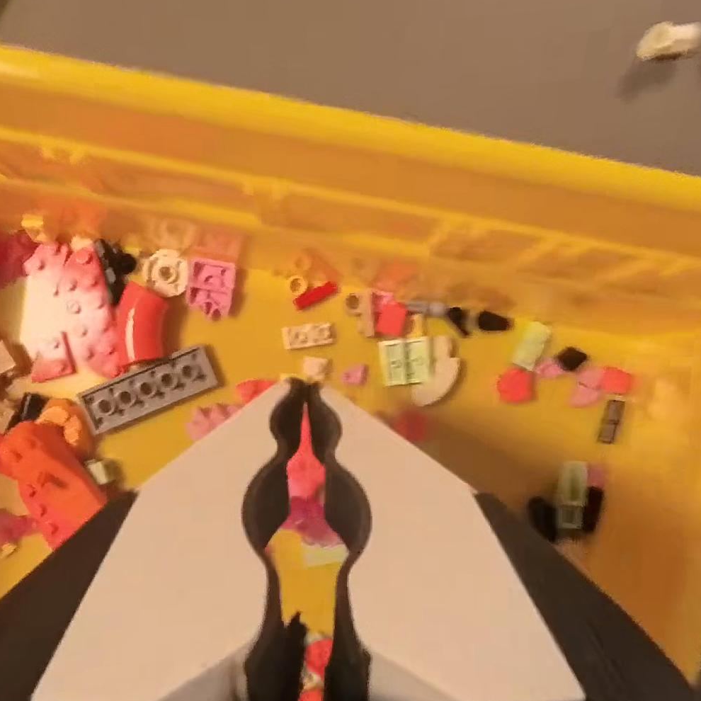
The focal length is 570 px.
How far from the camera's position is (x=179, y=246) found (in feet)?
0.636

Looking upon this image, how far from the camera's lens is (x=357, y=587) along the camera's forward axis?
0.075 metres

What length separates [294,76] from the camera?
0.701 ft

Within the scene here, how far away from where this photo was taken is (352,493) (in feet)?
0.322

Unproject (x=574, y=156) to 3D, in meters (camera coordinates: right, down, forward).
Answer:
(0.039, -0.033, 0.113)

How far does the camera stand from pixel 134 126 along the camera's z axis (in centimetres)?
11.8

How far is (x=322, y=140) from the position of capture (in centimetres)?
11.3

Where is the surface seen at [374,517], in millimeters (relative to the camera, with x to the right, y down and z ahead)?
(4, 28, 89)

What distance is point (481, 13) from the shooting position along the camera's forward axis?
0.218 metres

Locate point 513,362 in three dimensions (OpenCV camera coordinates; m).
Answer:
(0.057, 0.008, 0.211)

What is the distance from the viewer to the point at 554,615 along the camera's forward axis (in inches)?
2.83

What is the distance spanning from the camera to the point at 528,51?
21.9 centimetres
